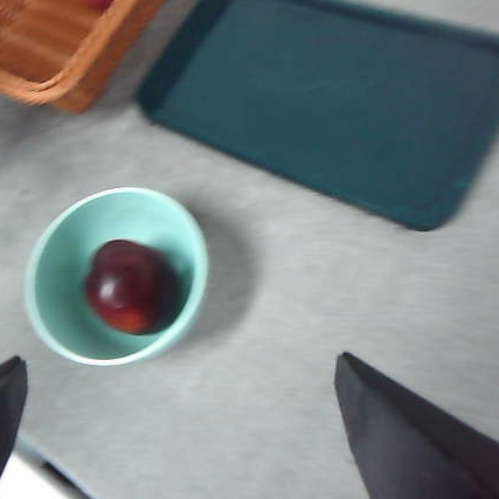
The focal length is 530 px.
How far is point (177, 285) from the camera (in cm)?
36.7
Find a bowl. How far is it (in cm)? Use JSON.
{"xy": [49, 295], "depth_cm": 35.3}
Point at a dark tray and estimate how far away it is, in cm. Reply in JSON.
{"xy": [347, 95], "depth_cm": 39.7}
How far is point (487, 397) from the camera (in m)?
0.298
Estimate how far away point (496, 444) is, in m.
0.081
